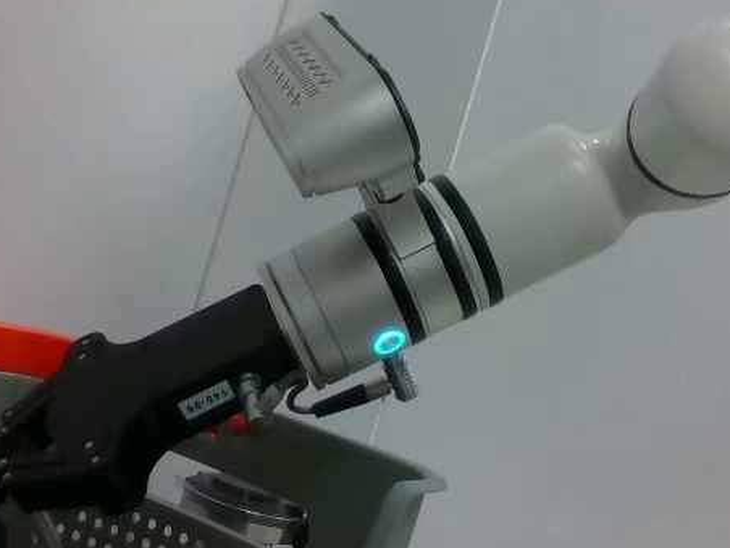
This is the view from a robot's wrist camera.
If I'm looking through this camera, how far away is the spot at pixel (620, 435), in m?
Maybe 0.954 m.
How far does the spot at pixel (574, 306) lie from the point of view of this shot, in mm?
Approximately 993 mm.
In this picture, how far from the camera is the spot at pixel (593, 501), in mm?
It's roughly 951 mm from the lens.
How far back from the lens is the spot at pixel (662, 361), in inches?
I'd estimate 37.4 in.
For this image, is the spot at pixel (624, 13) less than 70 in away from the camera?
yep
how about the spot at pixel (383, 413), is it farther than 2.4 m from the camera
nope
